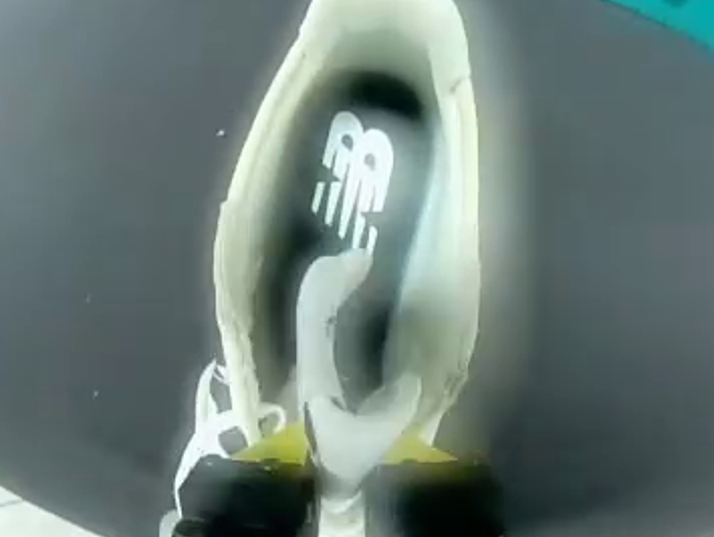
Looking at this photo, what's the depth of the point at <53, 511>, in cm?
20.8
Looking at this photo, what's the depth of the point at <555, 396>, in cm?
20.9
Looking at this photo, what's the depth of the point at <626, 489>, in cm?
20.9
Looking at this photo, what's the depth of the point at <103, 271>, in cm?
20.9
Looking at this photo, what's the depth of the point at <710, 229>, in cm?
21.1
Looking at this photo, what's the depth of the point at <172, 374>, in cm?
20.8
